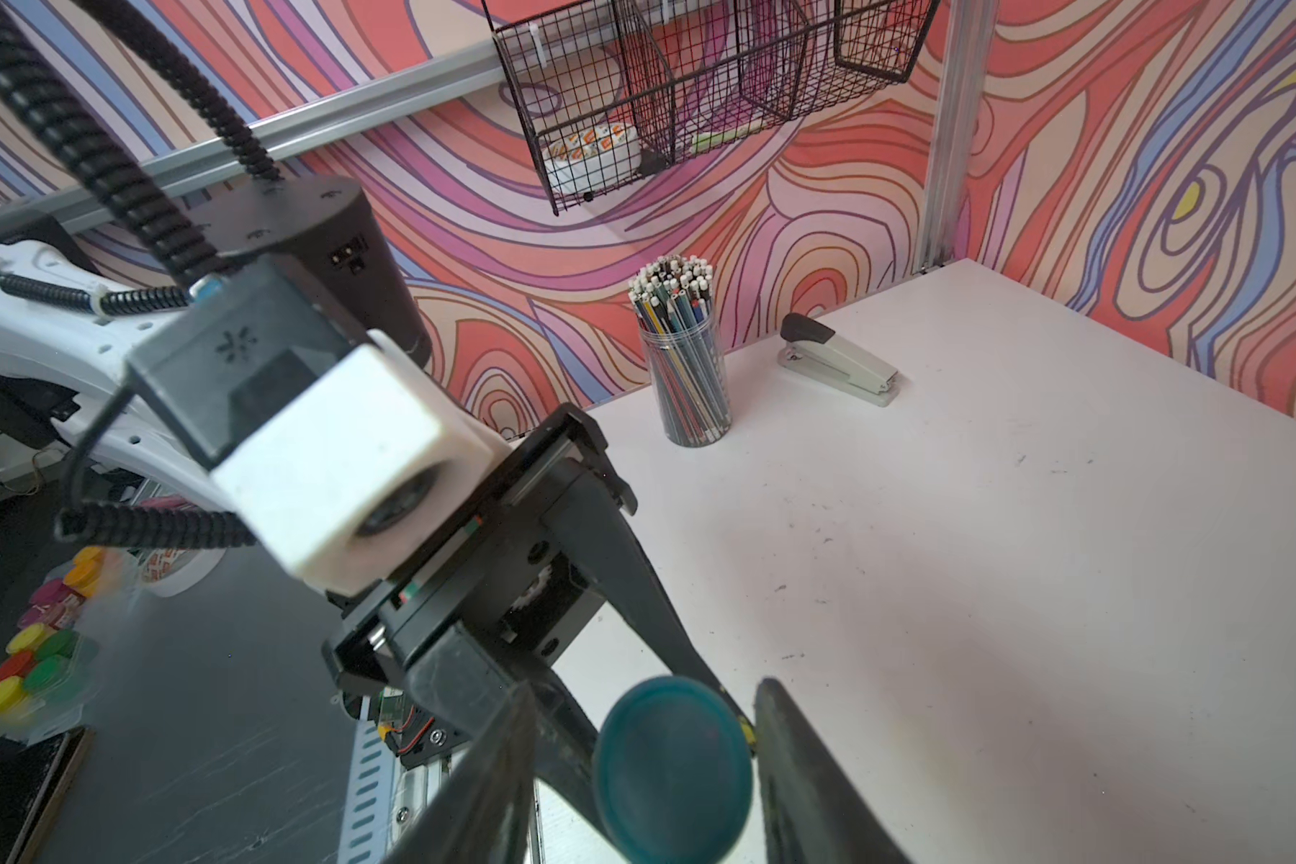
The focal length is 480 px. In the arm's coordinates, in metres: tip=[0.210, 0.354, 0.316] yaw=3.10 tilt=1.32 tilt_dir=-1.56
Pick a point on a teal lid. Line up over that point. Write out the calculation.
Teal lid: at (674, 766)
Spot straight below the gripper: (662, 732)
Offset right in the image ≈ 0.002 m
Offset up in the image ≈ -0.006 m
Image right, in the arm's axes = (cos(yaw), sin(yaw)) = (cos(3.10), sin(3.10)) = (-0.999, 0.042)
Image up, in the arm's axes = (-sin(yaw), cos(yaw)) = (-0.042, -0.999)
Move = offset right × image right + offset up × image up = 0.002 × (-0.999, 0.042) + (-0.006) × (-0.042, -0.999) = (-0.002, 0.006) m
Goal = tip + move = (0.210, 0.354) + (-0.002, 0.006) = (0.208, 0.360) m
Length of the move = √((-0.002)² + 0.006²) = 0.006 m
Lined up before the move (within 0.02 m)? 0.006 < 0.02, so yes
